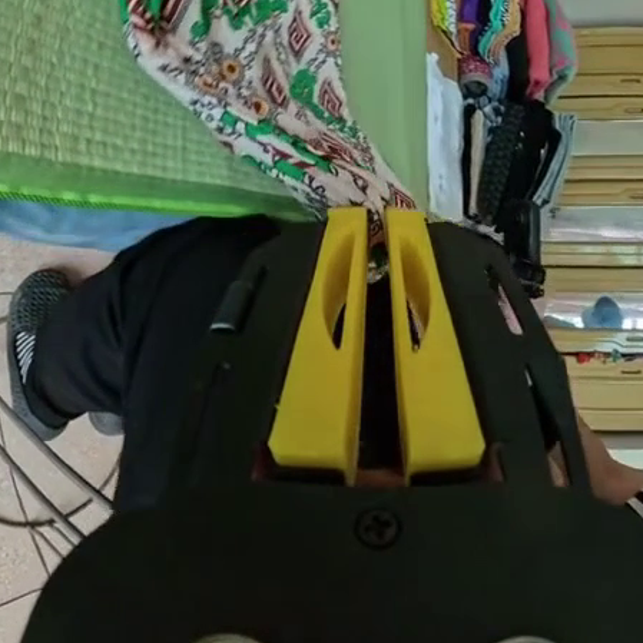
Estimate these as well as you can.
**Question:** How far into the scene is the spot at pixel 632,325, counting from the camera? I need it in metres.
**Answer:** Maybe 1.41 m.

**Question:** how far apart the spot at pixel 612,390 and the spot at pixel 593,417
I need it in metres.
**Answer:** About 0.16 m.

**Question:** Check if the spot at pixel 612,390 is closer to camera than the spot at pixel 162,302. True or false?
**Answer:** False.

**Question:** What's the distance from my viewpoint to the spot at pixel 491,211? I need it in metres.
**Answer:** Looks like 1.16 m.

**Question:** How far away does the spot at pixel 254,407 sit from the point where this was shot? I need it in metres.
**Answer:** It's roughly 0.08 m from the lens.

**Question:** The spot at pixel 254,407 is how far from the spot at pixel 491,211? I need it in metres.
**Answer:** It comes to 1.27 m.

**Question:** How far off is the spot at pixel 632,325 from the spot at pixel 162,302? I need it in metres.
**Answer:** Close to 1.82 m.

